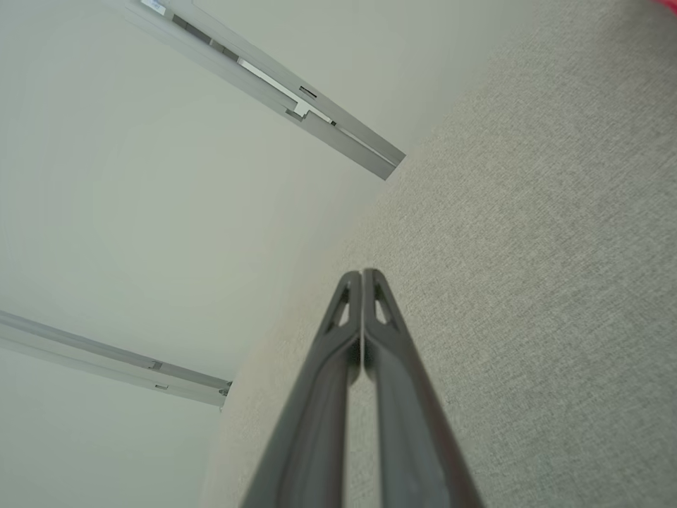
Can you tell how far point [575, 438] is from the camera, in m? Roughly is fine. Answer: 0.15
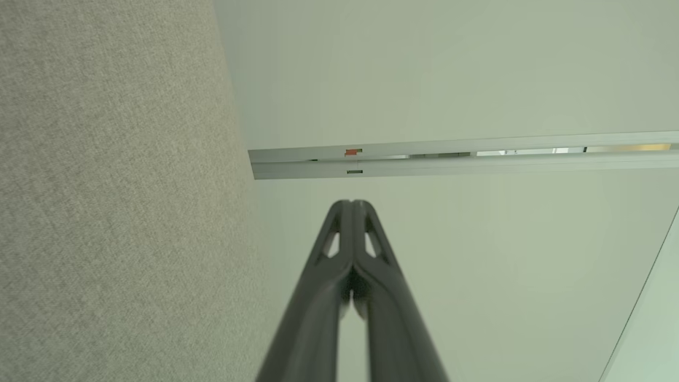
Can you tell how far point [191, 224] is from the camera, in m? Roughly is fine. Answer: 0.29
